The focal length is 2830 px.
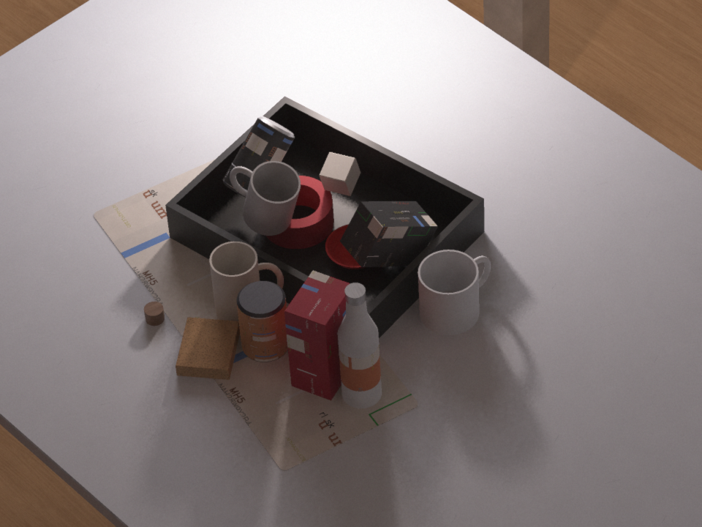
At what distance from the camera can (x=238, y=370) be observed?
429.6 cm

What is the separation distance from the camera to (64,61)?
15.688 ft

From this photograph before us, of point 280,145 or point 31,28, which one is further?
point 31,28

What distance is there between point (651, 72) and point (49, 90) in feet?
5.329

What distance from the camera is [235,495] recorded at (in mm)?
4136

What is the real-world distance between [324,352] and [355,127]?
59.2 cm

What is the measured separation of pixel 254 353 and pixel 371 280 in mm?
238

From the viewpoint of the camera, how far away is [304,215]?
14.785 ft

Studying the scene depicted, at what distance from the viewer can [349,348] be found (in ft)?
13.576

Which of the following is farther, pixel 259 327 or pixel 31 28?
pixel 31 28

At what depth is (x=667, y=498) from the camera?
4095 mm

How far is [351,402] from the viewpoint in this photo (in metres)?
4.230

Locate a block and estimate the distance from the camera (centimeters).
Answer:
[339,173], 443.2 centimeters

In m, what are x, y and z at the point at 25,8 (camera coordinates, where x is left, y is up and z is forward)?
(0.705, 0.552, 6.116)

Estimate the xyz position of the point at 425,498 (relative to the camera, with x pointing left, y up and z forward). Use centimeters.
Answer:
(-10.8, -34.2, 411.5)

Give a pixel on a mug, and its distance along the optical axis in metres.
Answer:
(450, 290), 4.383 metres

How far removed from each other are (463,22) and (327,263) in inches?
23.43

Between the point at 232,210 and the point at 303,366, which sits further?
the point at 232,210

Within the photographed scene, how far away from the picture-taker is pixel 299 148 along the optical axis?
460.8 cm
